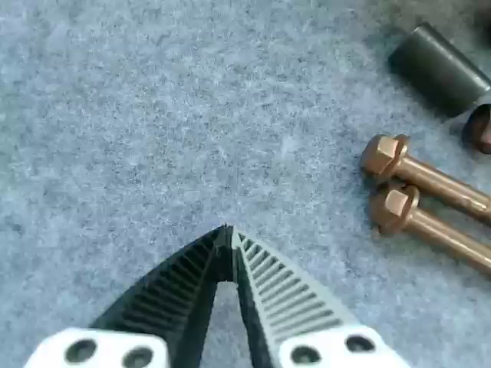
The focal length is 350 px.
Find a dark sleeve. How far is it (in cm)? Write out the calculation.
Position in the image: (441, 69)
Edges: (402, 40), (474, 105)
Size in the image = √((474 - 402)² + (105 - 40)²) = 97 px
Physical size ≈ 3.4 cm
Distance from the camera = focal length × physical size / size in the image = 350 × 3.4 / 97 = 12.3 cm
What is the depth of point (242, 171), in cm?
13.8
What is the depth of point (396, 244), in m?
0.133
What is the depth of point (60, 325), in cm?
13.6
